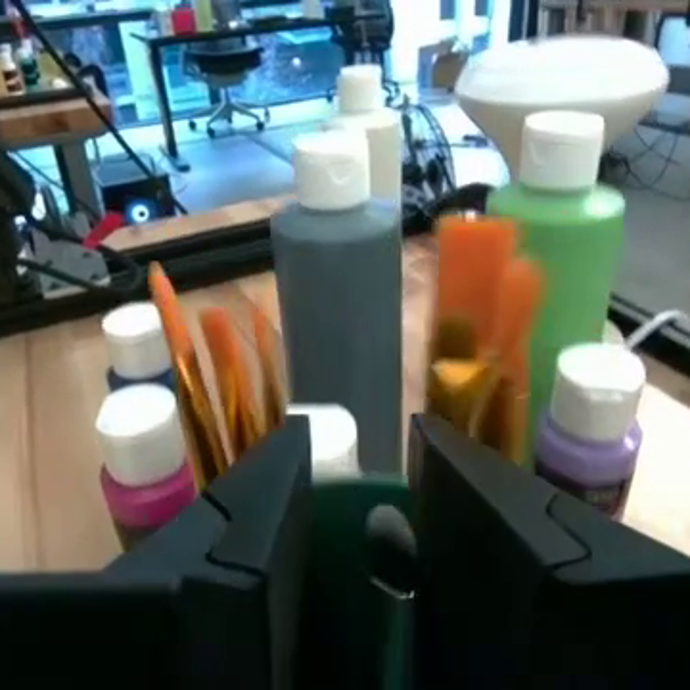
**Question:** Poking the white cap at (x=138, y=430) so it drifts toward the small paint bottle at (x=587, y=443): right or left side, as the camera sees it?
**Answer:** Left

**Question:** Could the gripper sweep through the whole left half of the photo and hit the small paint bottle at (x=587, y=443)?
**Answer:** No

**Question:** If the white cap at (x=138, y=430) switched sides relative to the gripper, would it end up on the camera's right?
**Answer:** Yes

